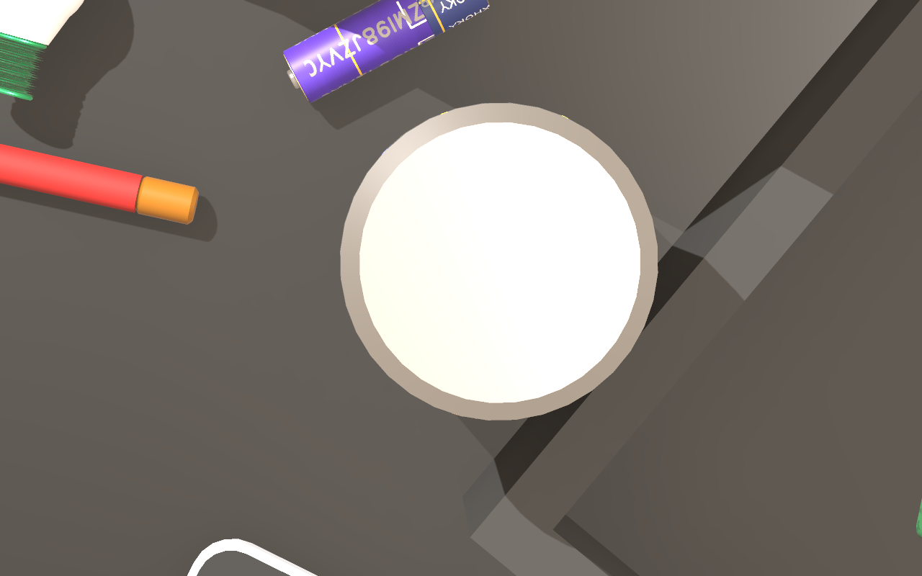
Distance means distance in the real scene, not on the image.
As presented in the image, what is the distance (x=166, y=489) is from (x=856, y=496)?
0.561 ft

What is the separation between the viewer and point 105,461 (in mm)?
729

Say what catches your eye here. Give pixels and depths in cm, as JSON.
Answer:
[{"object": "battery", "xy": [371, 41], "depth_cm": 71.1}]

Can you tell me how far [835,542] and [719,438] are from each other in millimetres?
39

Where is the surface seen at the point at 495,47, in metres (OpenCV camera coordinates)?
(0.008, -0.059, 0.726)

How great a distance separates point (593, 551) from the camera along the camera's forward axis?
689 mm

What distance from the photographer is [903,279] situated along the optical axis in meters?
0.728

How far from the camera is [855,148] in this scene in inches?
25.76

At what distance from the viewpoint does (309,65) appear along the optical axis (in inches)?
28.00

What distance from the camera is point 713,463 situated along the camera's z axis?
0.730m

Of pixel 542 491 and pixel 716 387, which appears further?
pixel 716 387

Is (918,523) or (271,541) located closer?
(918,523)

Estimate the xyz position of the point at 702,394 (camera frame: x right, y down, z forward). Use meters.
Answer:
(0.060, 0.026, 0.729)

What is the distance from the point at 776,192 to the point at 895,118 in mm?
31

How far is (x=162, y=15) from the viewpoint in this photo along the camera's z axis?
2.375 feet

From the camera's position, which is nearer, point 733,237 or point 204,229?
point 733,237

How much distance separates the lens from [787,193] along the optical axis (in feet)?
2.147

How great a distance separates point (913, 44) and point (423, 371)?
0.451ft
